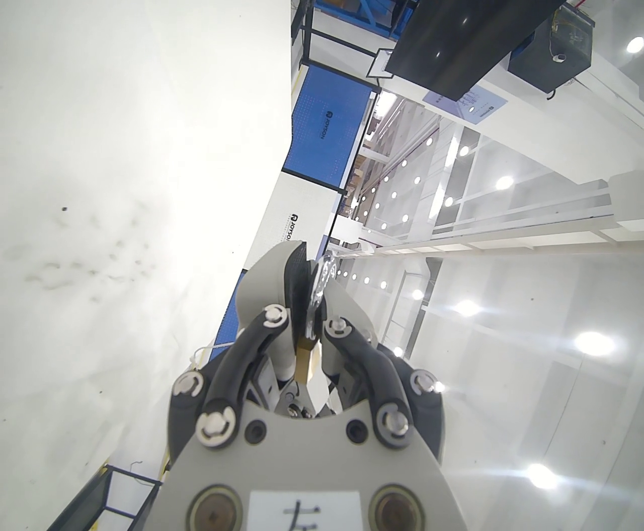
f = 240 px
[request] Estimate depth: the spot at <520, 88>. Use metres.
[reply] 2.357 metres.
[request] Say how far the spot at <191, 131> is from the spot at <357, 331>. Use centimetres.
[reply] 19.9 centimetres.
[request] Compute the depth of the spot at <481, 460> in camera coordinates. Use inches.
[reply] 134.4 inches.
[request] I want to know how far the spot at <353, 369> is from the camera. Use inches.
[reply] 3.2 inches.
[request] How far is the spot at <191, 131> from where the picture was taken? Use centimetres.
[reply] 18.6 centimetres.
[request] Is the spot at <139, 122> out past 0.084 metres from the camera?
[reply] Yes.
